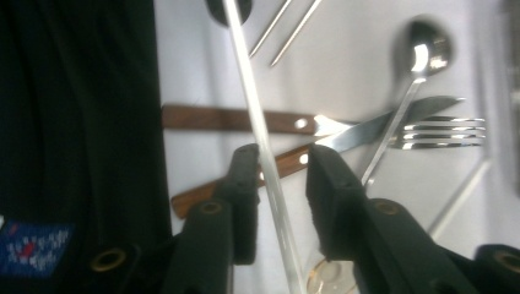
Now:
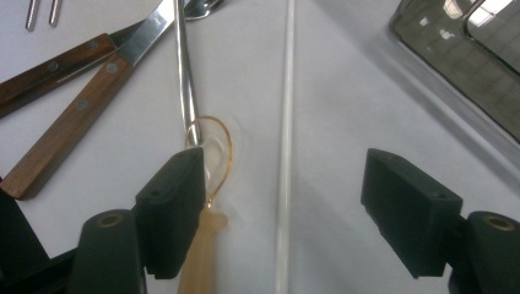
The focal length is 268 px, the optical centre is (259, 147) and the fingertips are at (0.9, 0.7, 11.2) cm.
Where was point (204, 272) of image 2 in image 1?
out of view
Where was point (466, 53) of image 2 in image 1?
out of view
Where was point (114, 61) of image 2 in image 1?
[309, 152]
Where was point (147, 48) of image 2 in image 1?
[343, 149]
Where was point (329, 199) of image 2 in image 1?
out of view
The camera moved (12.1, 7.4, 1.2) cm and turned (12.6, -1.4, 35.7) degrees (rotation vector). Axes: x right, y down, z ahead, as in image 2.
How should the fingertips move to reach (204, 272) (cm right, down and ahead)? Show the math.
Same point in image 1: out of view, so can't triangulate
Depth ≈ 13.0 cm
Right of the camera = (x − centre x) × depth / focal length = (204 − 259) × 13.0 / 268 = -2.7 cm
Down from the camera = (y − centre y) × depth / focal length = (272 − 147) × 13.0 / 268 = 6.1 cm
From the fingertips = (right, down, depth) − fingertips = (-2.7, 6.1, 13.0) − (0.9, 0.7, 11.2) = (-3.6, 5.4, 1.8) cm
Between the fingers? no
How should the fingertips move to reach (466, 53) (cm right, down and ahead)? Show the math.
Same point in image 1: out of view, so can't triangulate
Depth ≈ 13.8 cm
Right of the camera ≈ 10.8 cm
Down from the camera ≈ -4.9 cm
From the fingertips = (right, down, depth) − fingertips = (10.8, -4.9, 13.8) − (0.9, 0.7, 11.2) = (9.9, -5.6, 2.6) cm
Between the fingers? no
